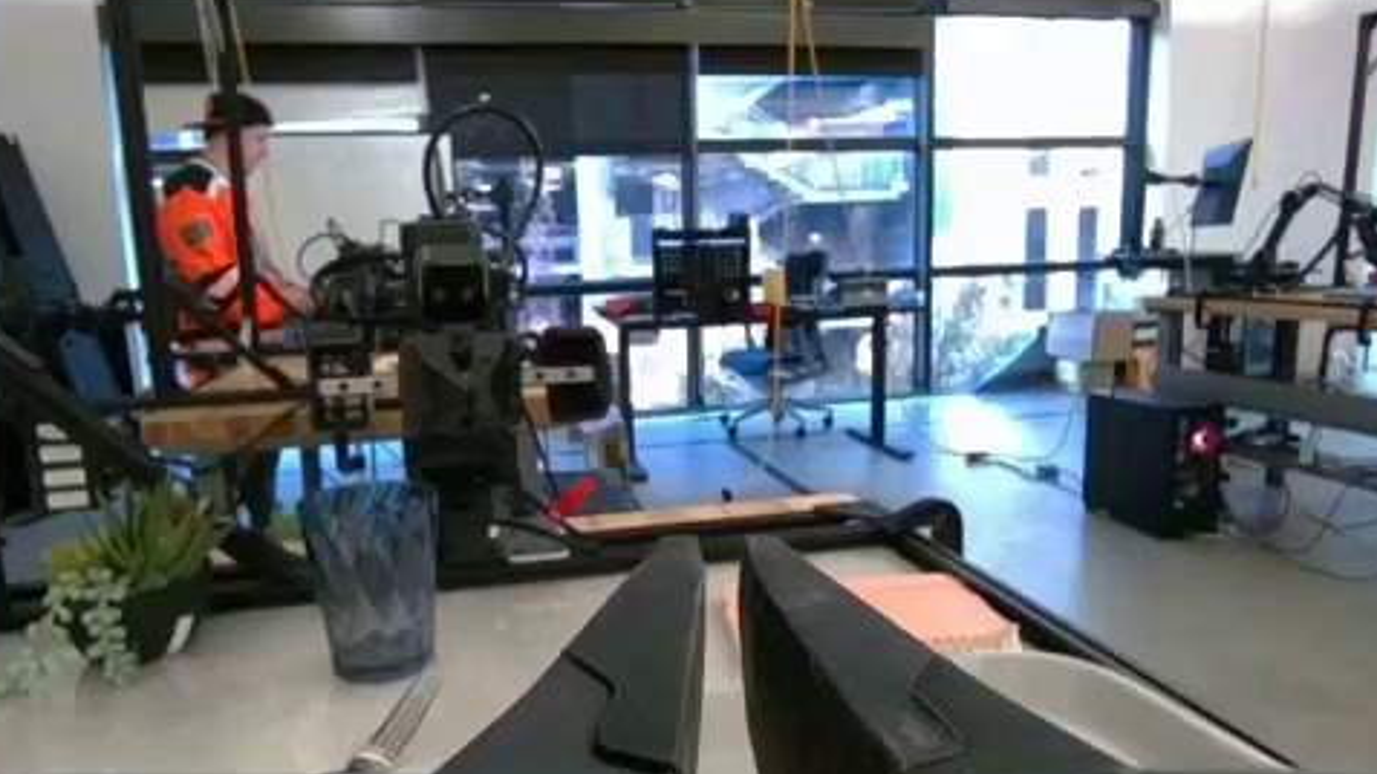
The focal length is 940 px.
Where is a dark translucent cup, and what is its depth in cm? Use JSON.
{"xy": [368, 521], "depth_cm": 57.1}
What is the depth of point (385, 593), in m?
0.58
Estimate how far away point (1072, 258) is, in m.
4.88
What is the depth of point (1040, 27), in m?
4.64
